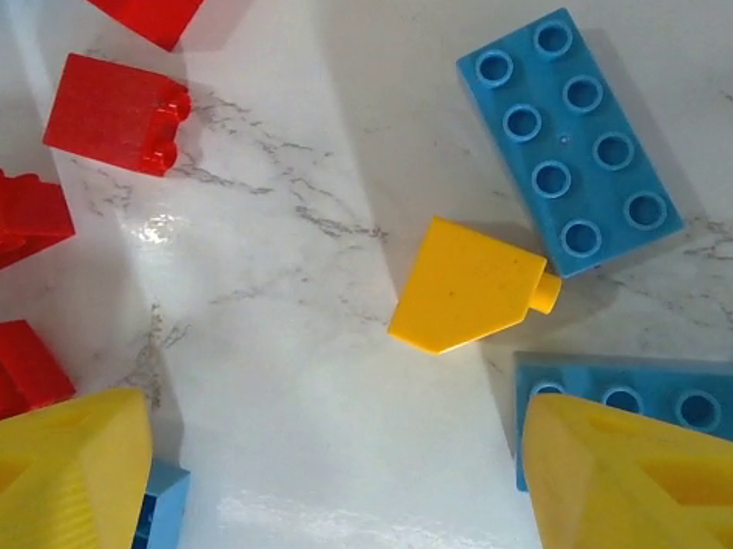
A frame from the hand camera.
1. Which way, up or down in the image, would the yellow sloped plastic brick at pixel (466, 285) have to slide to end up at the long eight-stud blue brick at pixel (566, 146)?
up
2. With a forward move of 6 cm, do the fingertips end up short of where they'd be level with the long eight-stud blue brick at pixel (566, 146)? Write 1 for yes and 0 for no.
1
3. As pictured, is the yellow sloped plastic brick at pixel (466, 285) to the left or the right of the gripper fingers?
right
4. To be centred horizontally in the shot, must the long eight-stud blue brick at pixel (566, 146) move to the right or to the left?
left
